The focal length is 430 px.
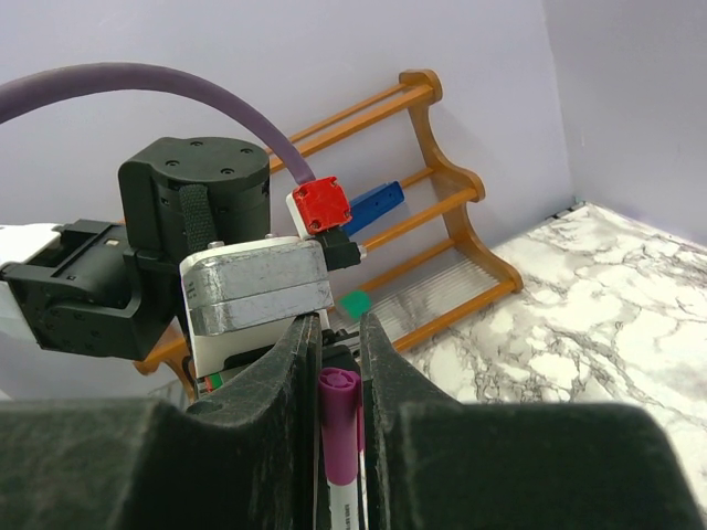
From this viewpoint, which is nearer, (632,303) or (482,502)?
(482,502)

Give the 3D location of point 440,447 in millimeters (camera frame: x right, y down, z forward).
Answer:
(6, 13, 31)

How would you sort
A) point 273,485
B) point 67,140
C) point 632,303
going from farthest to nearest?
point 67,140 → point 632,303 → point 273,485

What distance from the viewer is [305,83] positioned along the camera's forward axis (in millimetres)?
596

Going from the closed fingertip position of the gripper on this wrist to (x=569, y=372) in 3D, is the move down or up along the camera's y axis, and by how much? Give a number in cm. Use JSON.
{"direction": "down", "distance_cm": 9.6}

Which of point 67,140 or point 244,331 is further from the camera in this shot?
point 67,140

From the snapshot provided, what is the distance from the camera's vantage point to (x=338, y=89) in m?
0.610

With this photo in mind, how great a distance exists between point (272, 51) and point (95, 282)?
451 millimetres

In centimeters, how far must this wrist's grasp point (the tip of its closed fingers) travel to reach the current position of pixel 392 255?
58.9

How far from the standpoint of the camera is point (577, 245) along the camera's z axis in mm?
646

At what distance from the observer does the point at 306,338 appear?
0.116 meters

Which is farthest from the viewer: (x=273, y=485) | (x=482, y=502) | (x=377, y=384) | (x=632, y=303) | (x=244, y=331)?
(x=632, y=303)

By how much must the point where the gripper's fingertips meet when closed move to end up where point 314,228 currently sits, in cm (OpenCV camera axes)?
(-1.0, -3.4, 0.9)

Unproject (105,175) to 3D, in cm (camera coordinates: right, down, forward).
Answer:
(-34.2, -12.7, 58.4)

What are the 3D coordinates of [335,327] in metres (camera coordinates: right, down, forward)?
(-0.035, 0.095, 0.699)

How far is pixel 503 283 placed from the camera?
605mm

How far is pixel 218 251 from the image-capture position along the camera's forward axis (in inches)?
5.30

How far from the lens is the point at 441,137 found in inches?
26.62

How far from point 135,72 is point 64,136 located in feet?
1.765

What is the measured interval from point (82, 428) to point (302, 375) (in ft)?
0.206

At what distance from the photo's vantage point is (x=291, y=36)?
56.9cm

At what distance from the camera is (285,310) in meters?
0.134

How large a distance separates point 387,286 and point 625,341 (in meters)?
0.355

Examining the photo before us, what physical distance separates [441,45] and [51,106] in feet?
1.721

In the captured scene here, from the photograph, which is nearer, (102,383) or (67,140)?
(67,140)

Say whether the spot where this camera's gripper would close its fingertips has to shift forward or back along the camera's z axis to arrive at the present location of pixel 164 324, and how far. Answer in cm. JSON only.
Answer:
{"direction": "forward", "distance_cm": 9.8}

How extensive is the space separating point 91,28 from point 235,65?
0.557ft
